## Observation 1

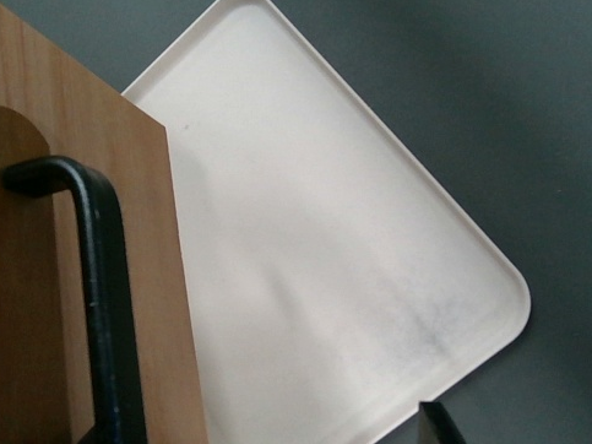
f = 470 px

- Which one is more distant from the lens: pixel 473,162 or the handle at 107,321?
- pixel 473,162
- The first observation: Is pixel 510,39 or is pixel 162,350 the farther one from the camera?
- pixel 510,39
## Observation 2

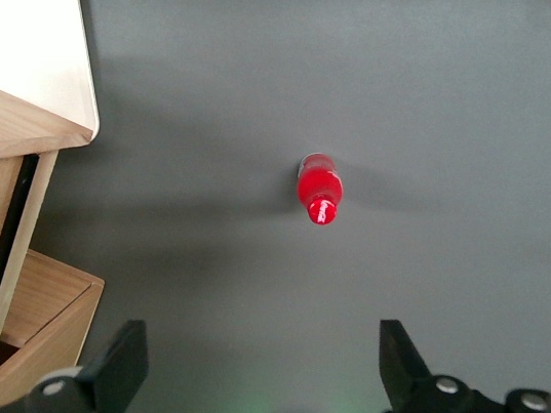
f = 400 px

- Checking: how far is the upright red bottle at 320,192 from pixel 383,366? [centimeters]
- roughly 27.0 cm
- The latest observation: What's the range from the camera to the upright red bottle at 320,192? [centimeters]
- roughly 40.1 cm
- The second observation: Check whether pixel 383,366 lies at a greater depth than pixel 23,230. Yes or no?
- no
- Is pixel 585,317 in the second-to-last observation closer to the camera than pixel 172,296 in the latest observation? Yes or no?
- yes
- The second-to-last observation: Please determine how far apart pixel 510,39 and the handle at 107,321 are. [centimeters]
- roughly 36.3 cm
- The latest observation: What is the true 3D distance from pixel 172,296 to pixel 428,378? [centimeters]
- roughly 58.1 cm
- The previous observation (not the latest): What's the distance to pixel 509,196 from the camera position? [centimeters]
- roughly 34.5 cm
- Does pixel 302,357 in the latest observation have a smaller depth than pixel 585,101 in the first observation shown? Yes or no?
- no
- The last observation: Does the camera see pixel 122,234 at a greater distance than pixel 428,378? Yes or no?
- yes
